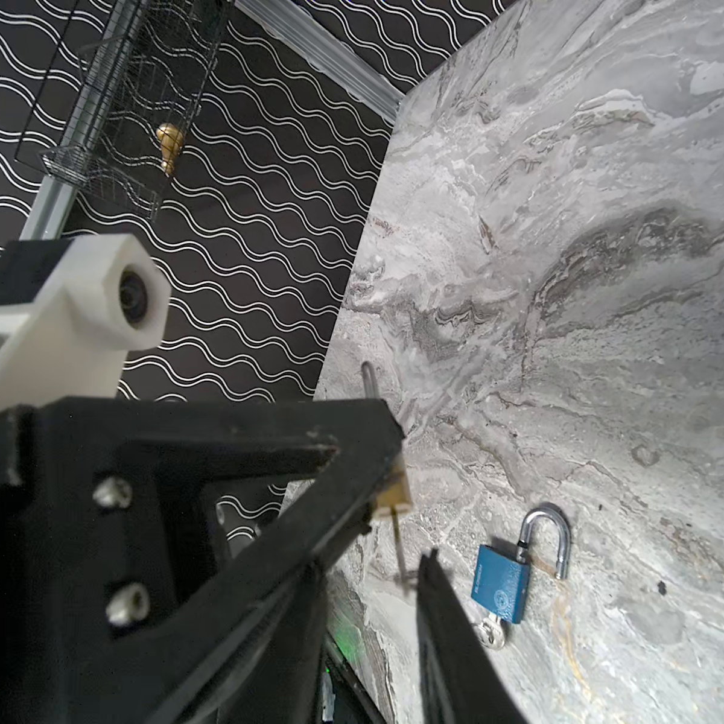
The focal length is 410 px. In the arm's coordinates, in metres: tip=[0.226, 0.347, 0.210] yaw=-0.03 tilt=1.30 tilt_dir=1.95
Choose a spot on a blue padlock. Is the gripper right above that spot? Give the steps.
Blue padlock: at (502, 574)
Spot straight below the gripper: (367, 583)
Gap right in the image ≈ -0.107 m, ignoring height (the point only appears right of the landing spot because of the viewpoint)
Gap up in the image ≈ 0.029 m
Image right, in the arm's axes = (cos(yaw), sin(yaw)) = (cos(-0.03), sin(-0.03)) = (1.000, -0.030)
Image up, in the arm's axes = (-sin(yaw), cos(yaw)) = (0.030, 1.000)
Move = gap right × image right + gap up × image up = -0.107 × (1.000, -0.030) + 0.029 × (0.030, 1.000) = (-0.106, 0.032) m
New position = tip + move = (0.226, 0.347) + (-0.106, 0.032) = (0.120, 0.379) m
Length of the move = √((-0.106)² + 0.032²) = 0.111 m
Lined up (within 0.02 m)? 0.111 ≥ 0.02, so no
